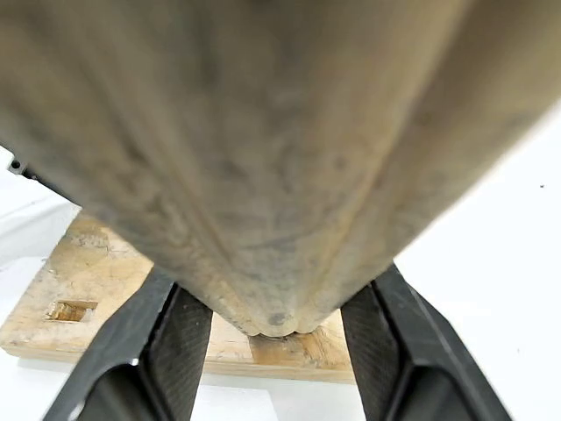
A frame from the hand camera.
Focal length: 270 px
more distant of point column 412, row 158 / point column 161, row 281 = Point column 161, row 281.
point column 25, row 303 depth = 153 mm.
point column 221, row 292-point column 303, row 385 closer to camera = Point column 221, row 292.
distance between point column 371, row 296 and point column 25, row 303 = 193 mm.
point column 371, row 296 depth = 65 mm.
